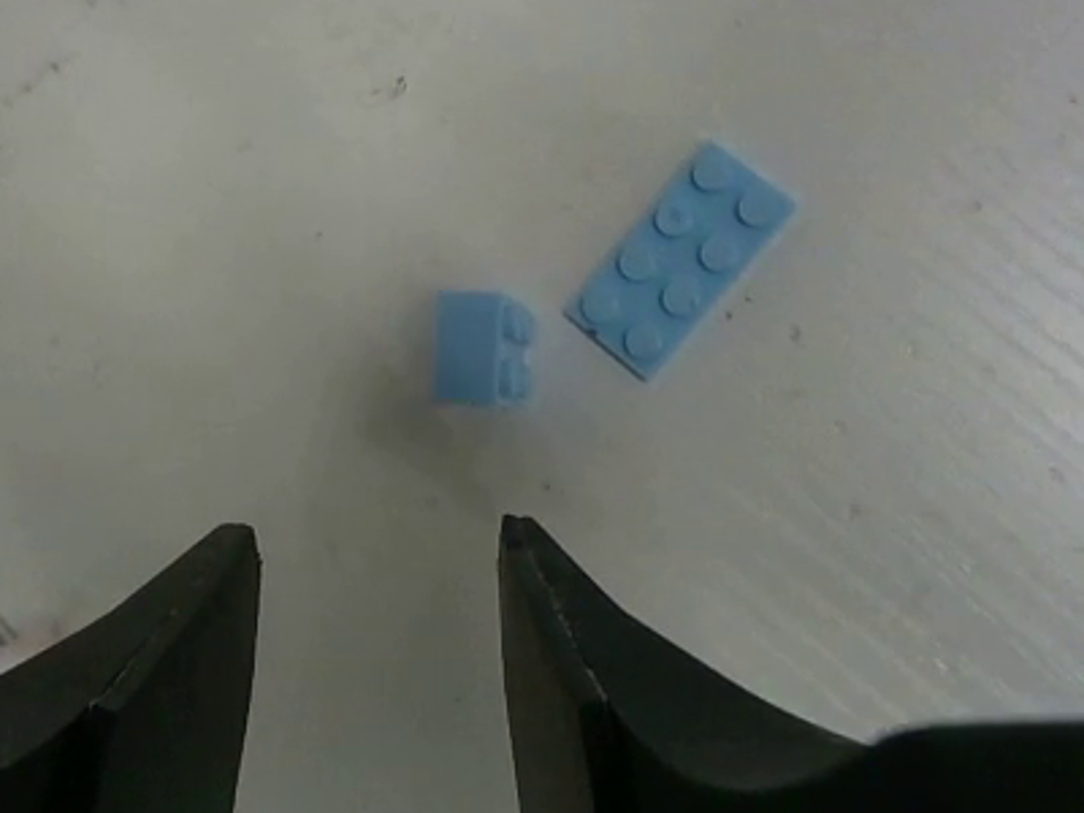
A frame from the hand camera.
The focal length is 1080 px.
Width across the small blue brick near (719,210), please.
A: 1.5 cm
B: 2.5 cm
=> A
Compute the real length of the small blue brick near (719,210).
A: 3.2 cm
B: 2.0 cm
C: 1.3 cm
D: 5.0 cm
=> A
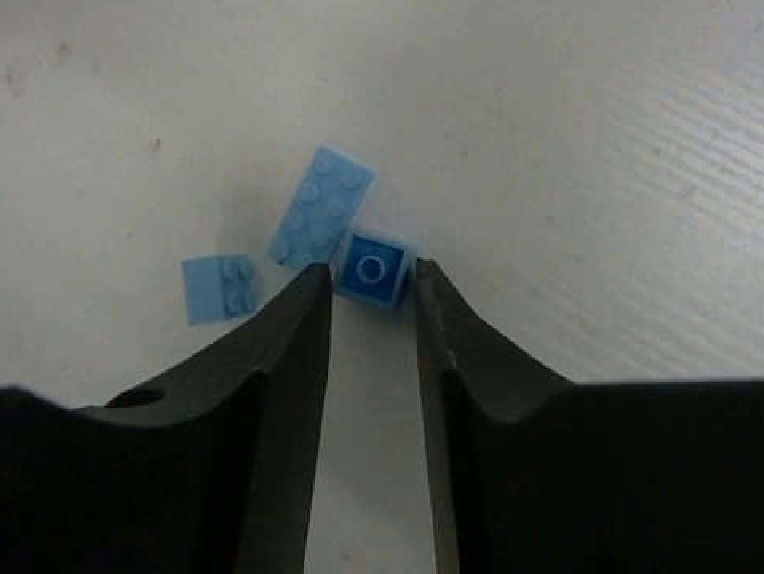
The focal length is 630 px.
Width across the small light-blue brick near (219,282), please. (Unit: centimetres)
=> 1.7 cm
